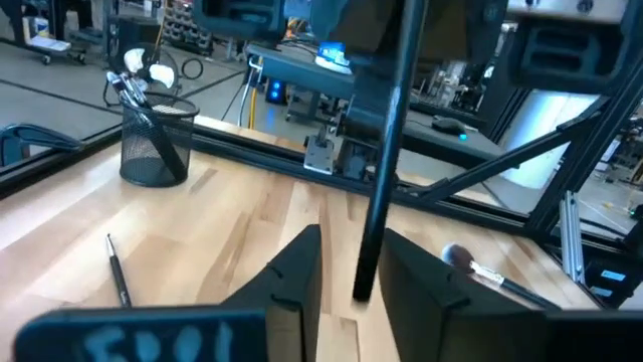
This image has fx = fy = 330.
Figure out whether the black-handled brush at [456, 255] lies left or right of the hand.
right
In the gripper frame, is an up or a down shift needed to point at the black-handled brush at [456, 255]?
down
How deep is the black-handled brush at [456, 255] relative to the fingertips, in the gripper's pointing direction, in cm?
27.6cm
